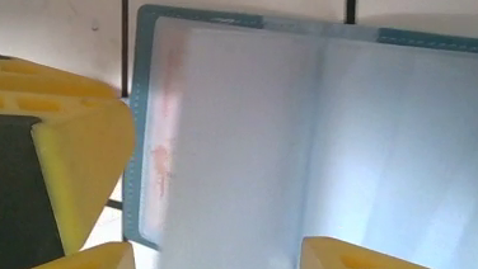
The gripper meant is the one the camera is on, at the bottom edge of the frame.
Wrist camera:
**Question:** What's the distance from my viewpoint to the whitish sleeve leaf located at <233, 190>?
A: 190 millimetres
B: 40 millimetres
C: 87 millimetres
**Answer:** A: 190 millimetres

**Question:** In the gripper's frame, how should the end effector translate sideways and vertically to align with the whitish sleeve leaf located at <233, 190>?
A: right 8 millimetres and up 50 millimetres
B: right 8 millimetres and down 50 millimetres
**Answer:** B: right 8 millimetres and down 50 millimetres

